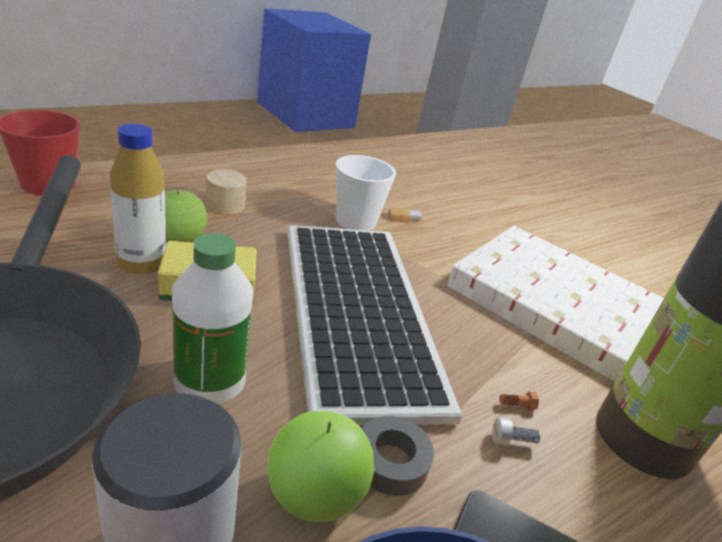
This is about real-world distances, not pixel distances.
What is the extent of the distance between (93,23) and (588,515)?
8.552 ft

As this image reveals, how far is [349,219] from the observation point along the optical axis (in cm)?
72.7

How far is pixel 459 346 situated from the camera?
0.578 metres

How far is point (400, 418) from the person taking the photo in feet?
1.502

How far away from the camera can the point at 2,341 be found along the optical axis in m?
0.473

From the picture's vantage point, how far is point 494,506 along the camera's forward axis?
41.9cm

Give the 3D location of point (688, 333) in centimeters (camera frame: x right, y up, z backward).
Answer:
(24.4, -4.7, -42.2)

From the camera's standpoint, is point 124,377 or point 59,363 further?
point 59,363

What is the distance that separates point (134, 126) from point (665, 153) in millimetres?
1176

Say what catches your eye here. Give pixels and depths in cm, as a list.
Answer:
- book (558, 298): 63.2 cm
- cup (38, 151): 63.8 cm

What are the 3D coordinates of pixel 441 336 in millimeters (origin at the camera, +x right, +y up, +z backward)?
(84, -68, -586)

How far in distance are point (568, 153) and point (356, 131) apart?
1.798 metres

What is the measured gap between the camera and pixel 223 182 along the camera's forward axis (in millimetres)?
700

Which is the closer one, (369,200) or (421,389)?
(421,389)

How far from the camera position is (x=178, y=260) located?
55.9 cm

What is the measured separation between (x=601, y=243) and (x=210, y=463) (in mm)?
710

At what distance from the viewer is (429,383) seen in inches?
19.71

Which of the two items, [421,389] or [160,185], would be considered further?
[160,185]
